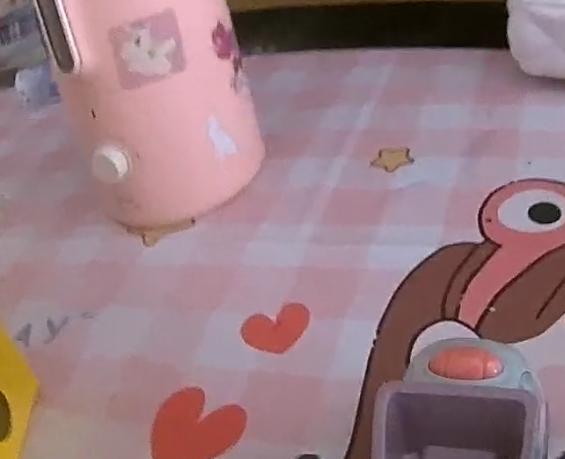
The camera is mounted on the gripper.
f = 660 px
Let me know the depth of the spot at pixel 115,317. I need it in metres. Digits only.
0.261

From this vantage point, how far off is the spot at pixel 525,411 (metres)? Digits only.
0.128

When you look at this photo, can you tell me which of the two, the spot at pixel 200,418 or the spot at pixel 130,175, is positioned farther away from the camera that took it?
spot at pixel 130,175

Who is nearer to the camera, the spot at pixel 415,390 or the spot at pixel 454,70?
spot at pixel 415,390

